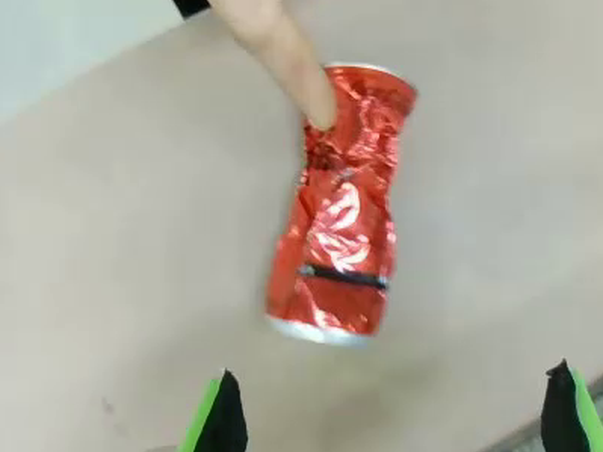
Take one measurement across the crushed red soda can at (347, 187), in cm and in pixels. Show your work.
Actual size: about 12.1 cm
Edge pixels: (316, 341), (373, 67)
Apparent size = sqrt((373 - 316)^2 + (341 - 67)^2) = 280 px
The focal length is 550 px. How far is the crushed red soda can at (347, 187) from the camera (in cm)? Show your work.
Depth = focal length * actual size / apparent size = 550 * 12.1 / 280 = 23.8 cm
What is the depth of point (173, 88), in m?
0.274
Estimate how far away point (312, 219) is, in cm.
23.9
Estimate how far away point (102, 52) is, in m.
1.108
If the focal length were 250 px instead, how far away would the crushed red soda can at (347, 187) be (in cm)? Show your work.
Depth = focal length * actual size / apparent size = 250 * 12.1 / 280 = 10.8 cm
